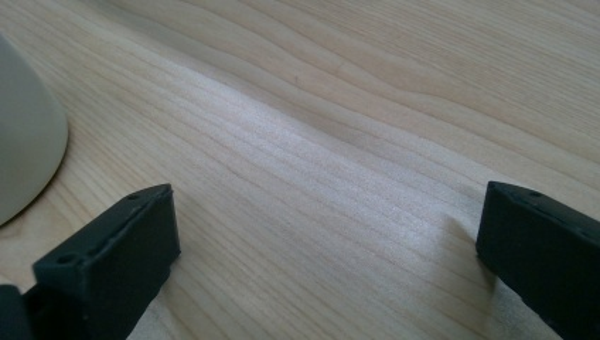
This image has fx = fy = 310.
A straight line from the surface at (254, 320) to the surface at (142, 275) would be 0.036 meters long.
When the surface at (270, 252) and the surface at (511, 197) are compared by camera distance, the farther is the surface at (270, 252).
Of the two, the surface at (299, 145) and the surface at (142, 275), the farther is the surface at (299, 145).
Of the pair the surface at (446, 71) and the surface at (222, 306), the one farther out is the surface at (446, 71).
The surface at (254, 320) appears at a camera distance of 0.088 meters.
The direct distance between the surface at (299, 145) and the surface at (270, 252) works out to 0.040 meters.
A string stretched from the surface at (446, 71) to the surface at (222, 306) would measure 0.125 meters.
